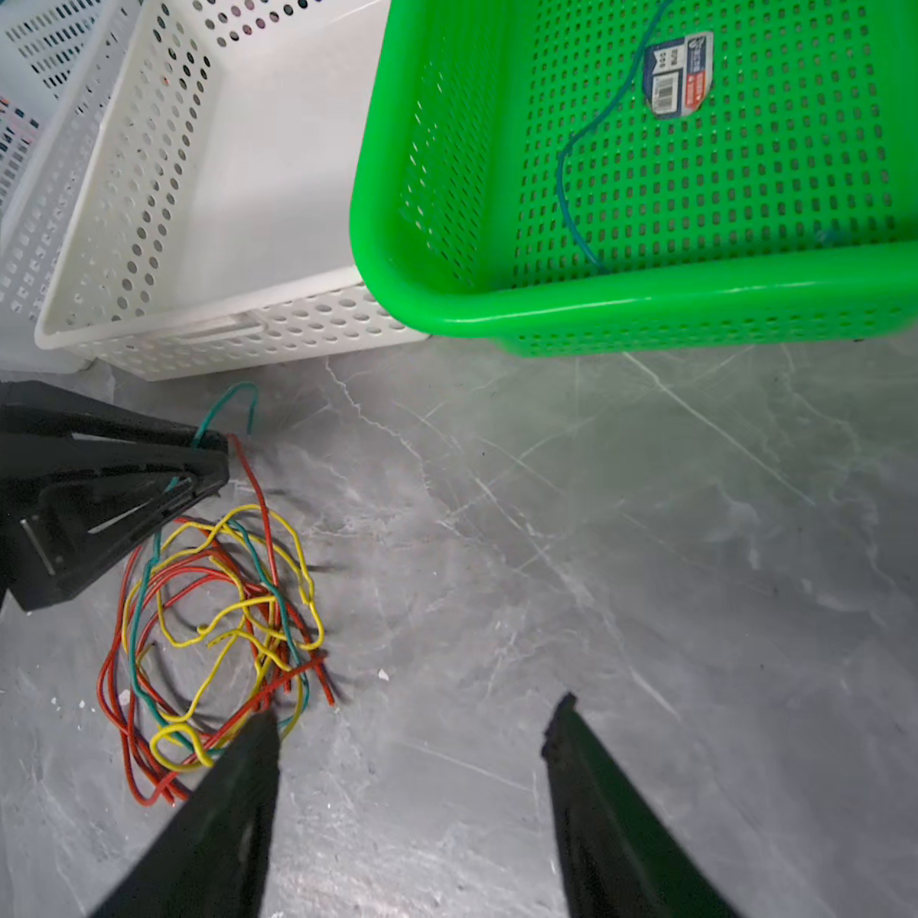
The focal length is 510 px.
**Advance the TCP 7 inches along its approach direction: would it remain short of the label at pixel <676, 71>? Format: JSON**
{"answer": true}

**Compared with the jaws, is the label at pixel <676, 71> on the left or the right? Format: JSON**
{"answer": "right"}

